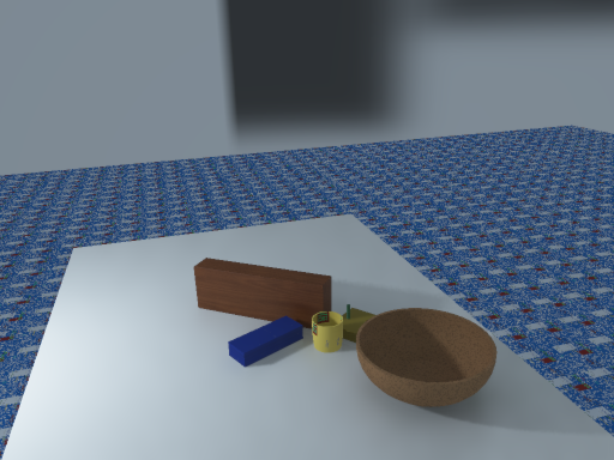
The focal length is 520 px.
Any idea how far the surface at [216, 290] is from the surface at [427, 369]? 34.2 cm
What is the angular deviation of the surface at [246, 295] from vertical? 0°
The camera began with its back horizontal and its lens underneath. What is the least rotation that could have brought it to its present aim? 69°
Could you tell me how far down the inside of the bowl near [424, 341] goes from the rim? 5.6 cm
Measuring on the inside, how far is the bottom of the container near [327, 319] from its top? 3.8 cm
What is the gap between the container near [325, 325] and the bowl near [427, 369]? 4.1 cm
